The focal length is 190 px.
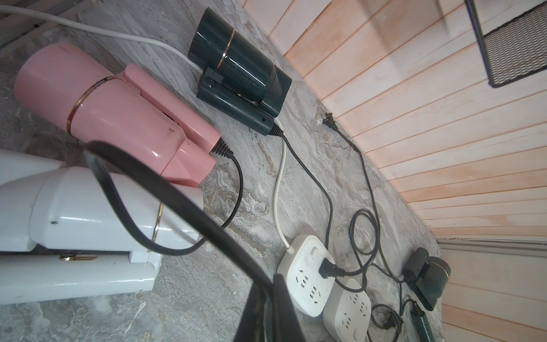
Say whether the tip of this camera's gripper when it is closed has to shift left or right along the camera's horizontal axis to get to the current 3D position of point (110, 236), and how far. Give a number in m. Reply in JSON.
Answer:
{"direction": "left", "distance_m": 0.133}

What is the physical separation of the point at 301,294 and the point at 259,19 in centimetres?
47.8

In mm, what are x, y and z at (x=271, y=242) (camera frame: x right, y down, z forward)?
(5, 101, 308)

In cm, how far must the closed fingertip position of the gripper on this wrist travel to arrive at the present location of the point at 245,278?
20.1

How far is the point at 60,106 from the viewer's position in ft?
0.500

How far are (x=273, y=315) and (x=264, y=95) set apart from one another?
0.916 ft

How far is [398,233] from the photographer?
1.828 feet

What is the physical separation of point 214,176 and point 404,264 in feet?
1.916

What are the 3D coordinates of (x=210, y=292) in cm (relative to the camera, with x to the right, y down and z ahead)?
(-7.4, 14.0, 24.4)

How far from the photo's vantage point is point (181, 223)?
0.183 meters

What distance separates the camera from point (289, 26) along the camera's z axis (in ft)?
1.254

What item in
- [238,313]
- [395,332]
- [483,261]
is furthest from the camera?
[483,261]

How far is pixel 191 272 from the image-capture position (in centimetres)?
23.6

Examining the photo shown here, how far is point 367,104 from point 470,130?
216 millimetres

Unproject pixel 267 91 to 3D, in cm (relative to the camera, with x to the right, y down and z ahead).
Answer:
(-0.2, -11.9, 29.4)

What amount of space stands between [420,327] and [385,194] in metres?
0.329

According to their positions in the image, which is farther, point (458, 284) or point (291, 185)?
point (458, 284)

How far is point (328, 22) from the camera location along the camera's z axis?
14.03 inches

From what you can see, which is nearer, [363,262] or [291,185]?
[291,185]

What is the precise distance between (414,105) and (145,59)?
506 millimetres

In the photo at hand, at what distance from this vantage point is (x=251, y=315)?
69mm

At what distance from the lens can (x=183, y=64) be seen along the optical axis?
277 millimetres

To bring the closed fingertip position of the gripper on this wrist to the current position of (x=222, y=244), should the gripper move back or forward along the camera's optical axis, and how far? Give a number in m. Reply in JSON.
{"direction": "back", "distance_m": 0.028}

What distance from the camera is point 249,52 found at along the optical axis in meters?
0.269

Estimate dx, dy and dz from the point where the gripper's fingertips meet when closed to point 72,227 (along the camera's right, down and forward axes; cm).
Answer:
(-14.4, -1.5, 4.5)

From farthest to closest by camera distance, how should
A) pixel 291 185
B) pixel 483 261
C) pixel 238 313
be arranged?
pixel 483 261
pixel 291 185
pixel 238 313

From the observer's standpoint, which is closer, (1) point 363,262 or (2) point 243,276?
(2) point 243,276
